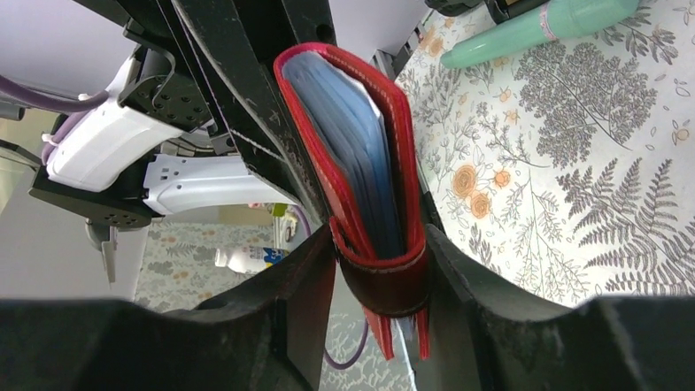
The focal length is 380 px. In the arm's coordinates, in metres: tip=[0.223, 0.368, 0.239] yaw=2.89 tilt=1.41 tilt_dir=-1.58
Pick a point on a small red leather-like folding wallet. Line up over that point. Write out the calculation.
Small red leather-like folding wallet: at (387, 282)
Where the gripper would land: (662, 278)
Error right in the picture ≈ 0.032 m (measured parallel to the ground, though from here the point appears left of the landing spot)
Error up in the picture ≈ -0.026 m
Picture right, in the arm's axes = (cos(yaw), sin(yaw)) = (cos(2.89), sin(2.89)) = (-0.969, 0.249)
Picture up, in the arm's axes = (-sin(yaw), cos(yaw)) = (-0.249, -0.969)
Move = error right × picture right + error up × picture up = 0.032 × (-0.969, 0.249) + (-0.026) × (-0.249, -0.969) = (-0.025, 0.033) m
New position = tip + move = (0.223, 0.368) + (-0.025, 0.033) = (0.198, 0.401) m
Length of the move = √((-0.025)² + 0.033²) = 0.041 m
Lined up before the move (within 0.02 m)? 0.041 ≥ 0.02, so no
